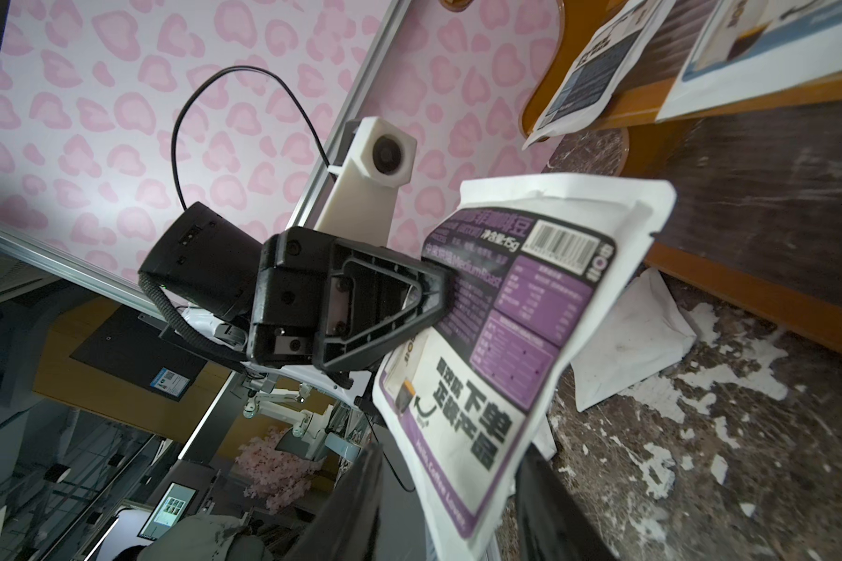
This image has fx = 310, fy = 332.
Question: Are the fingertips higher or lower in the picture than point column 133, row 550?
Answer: higher

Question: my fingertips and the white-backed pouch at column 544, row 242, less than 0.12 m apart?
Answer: yes

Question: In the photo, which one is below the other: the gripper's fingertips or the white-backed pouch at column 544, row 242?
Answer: the gripper's fingertips

